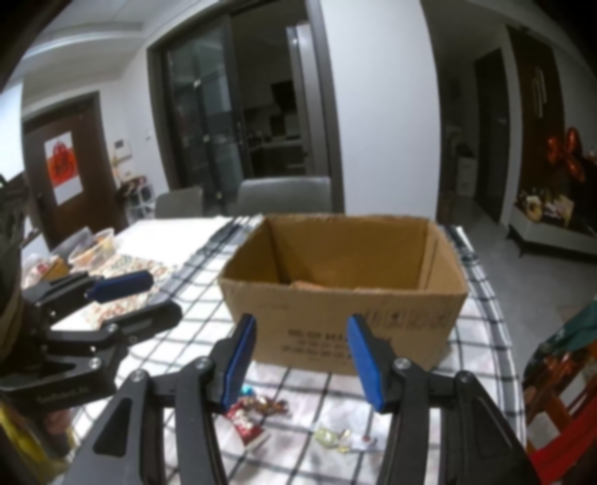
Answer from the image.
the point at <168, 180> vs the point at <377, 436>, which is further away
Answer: The point at <168, 180>.
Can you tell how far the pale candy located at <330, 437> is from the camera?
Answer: 189 millimeters.
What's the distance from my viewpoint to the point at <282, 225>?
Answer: 325 millimeters.
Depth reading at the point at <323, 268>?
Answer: 350 millimeters.
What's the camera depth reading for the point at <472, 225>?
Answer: 2012 millimeters.
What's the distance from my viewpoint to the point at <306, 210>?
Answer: 727 millimeters.
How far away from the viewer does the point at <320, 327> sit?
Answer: 209 millimeters.
